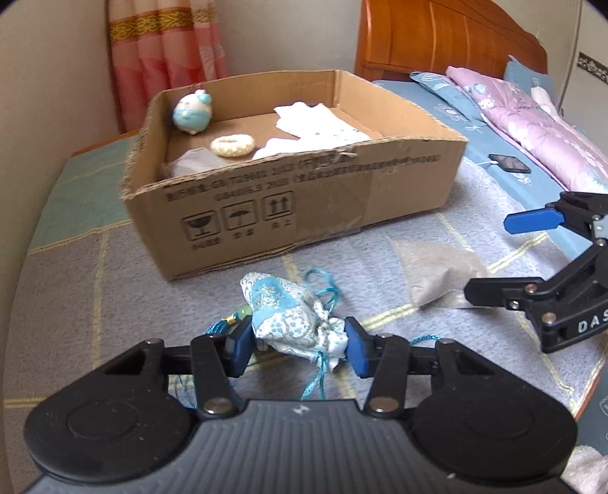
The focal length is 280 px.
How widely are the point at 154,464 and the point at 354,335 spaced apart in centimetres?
9.7

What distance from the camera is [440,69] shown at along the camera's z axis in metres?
1.02

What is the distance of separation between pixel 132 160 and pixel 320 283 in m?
0.15

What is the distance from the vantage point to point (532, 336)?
0.16m

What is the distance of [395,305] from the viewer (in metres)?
0.18

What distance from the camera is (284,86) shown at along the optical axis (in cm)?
33.3

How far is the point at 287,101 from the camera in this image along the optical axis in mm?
351

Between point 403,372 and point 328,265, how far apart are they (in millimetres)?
129

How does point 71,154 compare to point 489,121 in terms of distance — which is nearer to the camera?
point 71,154

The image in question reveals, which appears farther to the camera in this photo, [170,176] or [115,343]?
[170,176]

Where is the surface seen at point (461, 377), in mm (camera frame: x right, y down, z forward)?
(46, 35, 66)

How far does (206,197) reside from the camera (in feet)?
0.48

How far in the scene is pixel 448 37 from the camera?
0.91 metres

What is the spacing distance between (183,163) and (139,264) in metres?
0.09

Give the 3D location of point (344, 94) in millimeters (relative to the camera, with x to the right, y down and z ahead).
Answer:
(61, -224, 346)

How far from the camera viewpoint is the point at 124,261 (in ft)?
0.63

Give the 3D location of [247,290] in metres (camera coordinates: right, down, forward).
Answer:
(-0.030, 0.019, 0.155)

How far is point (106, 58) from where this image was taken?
0.46 metres

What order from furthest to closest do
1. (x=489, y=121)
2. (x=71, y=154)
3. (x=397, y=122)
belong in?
(x=489, y=121) → (x=71, y=154) → (x=397, y=122)

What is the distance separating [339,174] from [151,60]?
709 millimetres

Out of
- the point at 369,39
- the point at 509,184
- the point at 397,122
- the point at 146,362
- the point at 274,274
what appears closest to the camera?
the point at 146,362
